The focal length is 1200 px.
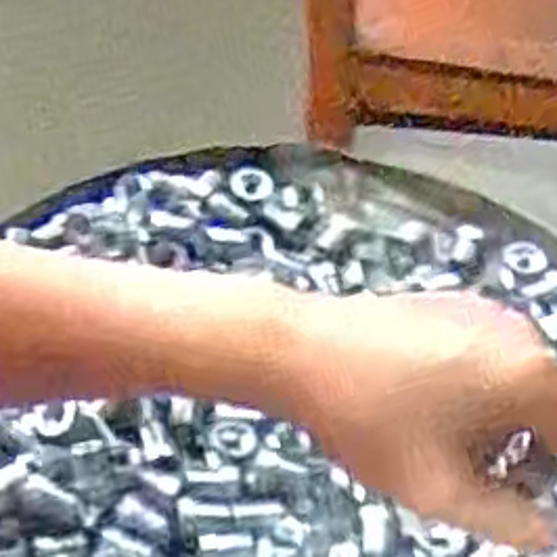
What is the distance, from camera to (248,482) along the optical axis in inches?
21.64

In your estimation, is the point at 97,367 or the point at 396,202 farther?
the point at 396,202

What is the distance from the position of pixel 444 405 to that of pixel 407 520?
18.0cm

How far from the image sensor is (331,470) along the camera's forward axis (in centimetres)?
55.6

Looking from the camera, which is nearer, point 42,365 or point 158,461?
point 42,365

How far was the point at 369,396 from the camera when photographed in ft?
1.263

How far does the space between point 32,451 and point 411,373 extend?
214mm

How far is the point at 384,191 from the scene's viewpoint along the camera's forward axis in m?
0.718

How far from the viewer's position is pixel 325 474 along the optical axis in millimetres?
555

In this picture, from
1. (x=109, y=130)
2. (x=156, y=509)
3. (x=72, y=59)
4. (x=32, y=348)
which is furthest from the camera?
(x=109, y=130)

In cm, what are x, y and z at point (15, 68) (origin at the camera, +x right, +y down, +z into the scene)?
(-13.7, -11.0, 62.0)

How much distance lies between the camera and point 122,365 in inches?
14.51

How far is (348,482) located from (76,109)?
0.267 m

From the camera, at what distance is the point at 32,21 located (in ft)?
1.927

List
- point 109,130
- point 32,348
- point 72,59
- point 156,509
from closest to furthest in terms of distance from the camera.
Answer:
1. point 32,348
2. point 156,509
3. point 72,59
4. point 109,130

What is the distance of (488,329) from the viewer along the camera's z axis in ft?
1.287

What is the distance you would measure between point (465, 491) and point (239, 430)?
0.189 meters

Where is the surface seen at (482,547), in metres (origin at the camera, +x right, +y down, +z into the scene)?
(0.088, 0.115, 0.525)

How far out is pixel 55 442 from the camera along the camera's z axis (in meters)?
0.545

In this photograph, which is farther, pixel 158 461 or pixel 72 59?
pixel 72 59

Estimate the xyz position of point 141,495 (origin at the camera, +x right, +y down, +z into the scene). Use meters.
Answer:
(-0.061, 0.096, 0.537)

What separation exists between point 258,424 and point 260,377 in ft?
0.684
